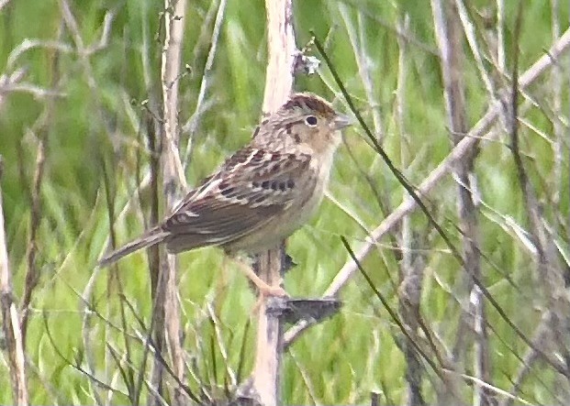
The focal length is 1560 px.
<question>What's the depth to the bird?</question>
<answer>~26 in.</answer>
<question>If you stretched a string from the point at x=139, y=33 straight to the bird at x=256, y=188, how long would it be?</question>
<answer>~3 in.</answer>
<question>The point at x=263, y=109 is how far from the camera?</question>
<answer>~25 in.</answer>
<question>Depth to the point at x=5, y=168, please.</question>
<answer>~26 in.</answer>
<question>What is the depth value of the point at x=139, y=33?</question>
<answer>~27 in.</answer>
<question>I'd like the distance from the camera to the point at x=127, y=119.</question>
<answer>~27 in.</answer>
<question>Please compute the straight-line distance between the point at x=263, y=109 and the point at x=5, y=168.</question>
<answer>~5 in.</answer>
